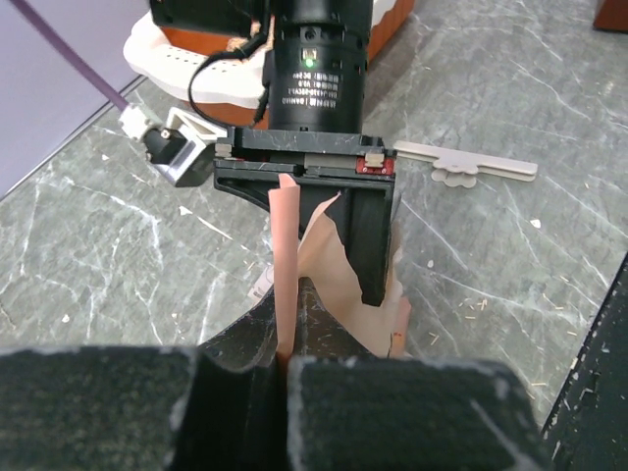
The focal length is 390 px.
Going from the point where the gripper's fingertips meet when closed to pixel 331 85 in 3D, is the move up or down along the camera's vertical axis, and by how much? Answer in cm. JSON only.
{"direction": "up", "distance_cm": 9.8}

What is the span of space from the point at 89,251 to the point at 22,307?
98 mm

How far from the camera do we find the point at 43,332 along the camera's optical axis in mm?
426

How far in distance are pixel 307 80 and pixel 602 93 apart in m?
0.401

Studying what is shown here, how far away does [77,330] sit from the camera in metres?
0.417

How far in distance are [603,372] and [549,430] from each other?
0.062 meters

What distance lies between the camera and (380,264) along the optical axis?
215 mm

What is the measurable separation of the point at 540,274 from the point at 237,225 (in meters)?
0.309

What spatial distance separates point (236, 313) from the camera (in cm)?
38.3

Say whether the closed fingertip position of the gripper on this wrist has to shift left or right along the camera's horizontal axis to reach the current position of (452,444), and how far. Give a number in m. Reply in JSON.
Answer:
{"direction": "right", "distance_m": 0.017}

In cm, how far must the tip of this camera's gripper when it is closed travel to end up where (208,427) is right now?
10.8

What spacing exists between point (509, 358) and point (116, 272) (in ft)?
1.367

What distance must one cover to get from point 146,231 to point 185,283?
103mm

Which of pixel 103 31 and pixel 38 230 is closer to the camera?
pixel 38 230

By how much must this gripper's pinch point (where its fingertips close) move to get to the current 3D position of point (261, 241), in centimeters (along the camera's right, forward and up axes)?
(-5.0, 27.2, 1.3)

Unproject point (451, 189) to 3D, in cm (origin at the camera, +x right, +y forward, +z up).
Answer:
(14.6, 40.1, 5.0)

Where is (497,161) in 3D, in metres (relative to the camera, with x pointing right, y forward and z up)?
(0.192, 0.397, 0.080)

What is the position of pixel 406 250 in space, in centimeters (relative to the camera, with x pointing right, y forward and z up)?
(9.2, 37.6, -1.2)

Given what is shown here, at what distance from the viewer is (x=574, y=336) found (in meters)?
0.304

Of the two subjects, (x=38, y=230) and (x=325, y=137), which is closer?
(x=325, y=137)

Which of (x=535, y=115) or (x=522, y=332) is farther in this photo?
(x=535, y=115)

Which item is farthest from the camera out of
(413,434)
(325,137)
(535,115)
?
(535,115)

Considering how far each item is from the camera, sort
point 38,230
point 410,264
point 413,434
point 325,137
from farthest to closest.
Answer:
point 38,230 > point 410,264 > point 325,137 > point 413,434

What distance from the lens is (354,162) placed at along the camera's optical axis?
20.3 cm

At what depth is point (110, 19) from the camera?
0.617m

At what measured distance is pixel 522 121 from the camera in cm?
42.7

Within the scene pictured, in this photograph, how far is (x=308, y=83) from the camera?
0.202m
